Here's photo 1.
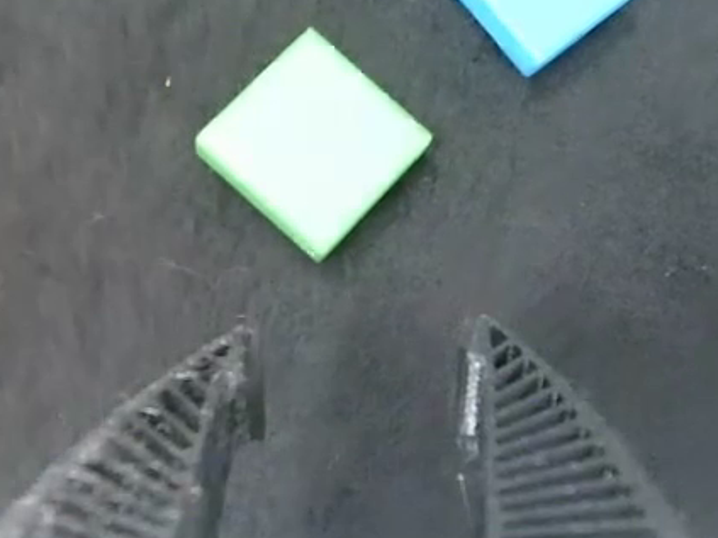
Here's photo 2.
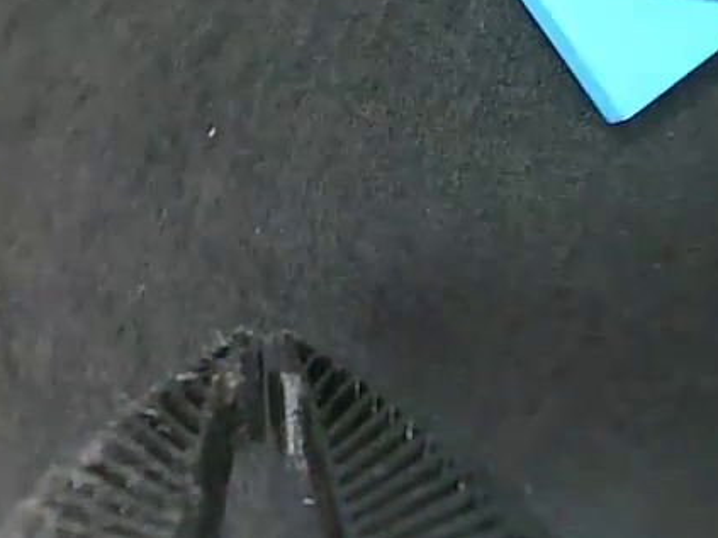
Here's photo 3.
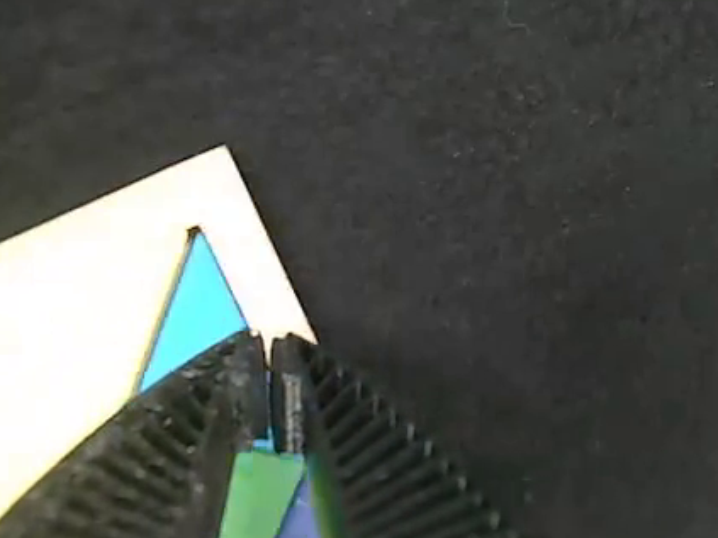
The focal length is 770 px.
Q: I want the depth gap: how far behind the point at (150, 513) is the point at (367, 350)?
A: Close to 70 mm.
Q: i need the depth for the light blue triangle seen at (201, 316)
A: Looks like 147 mm.
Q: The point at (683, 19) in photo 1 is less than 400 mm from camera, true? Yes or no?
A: Yes.
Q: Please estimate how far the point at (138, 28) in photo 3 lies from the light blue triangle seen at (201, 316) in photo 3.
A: Just about 55 mm.
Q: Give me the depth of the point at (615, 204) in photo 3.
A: The camera is 166 mm from the point at (615, 204) in photo 3.
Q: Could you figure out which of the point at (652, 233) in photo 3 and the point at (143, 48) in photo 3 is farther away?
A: It's the point at (652, 233) in photo 3.
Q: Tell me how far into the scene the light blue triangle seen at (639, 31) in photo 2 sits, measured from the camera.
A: 148 mm, roughly.
